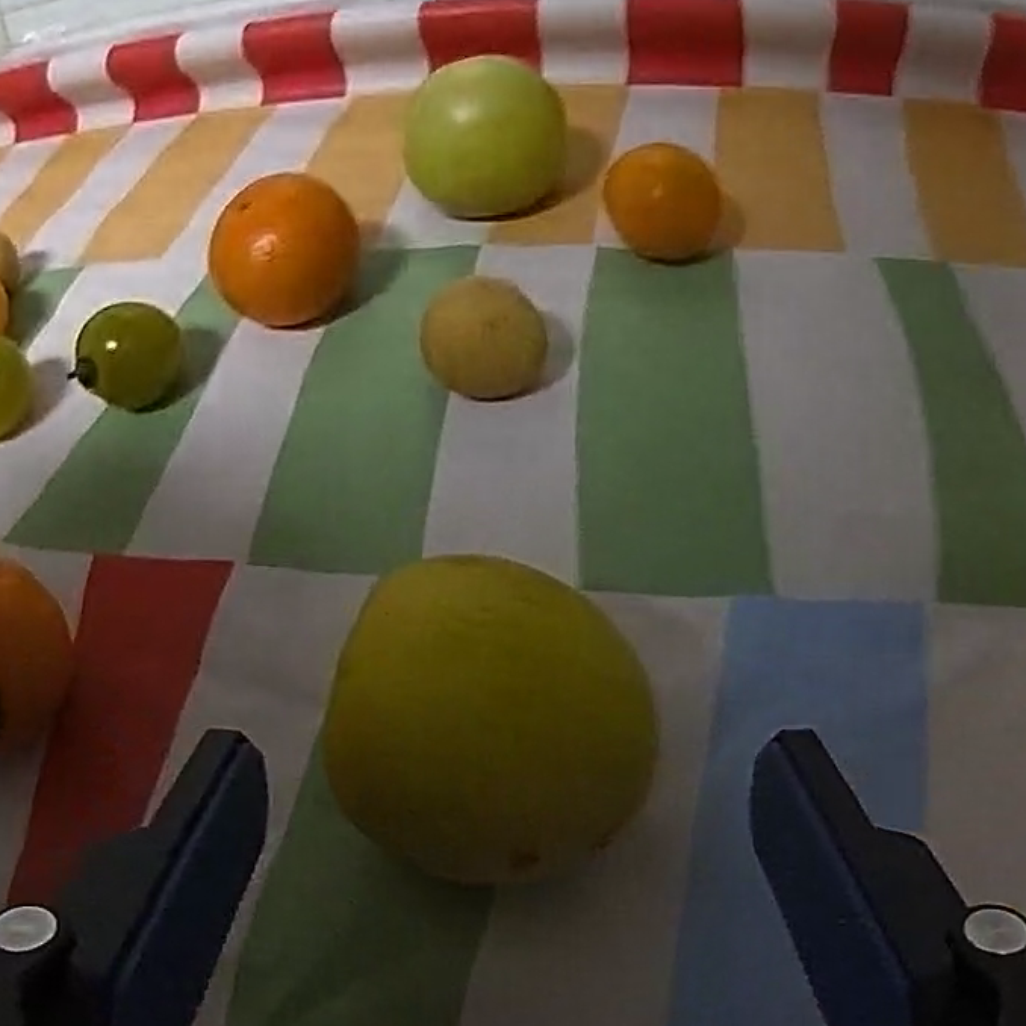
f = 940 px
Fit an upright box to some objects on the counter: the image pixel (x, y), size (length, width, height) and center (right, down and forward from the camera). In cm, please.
1. yellow-green pomelo: [486, 722]; [4.3, 3.9, 4.4]; [-0.2, 3.7, 13.4] cm

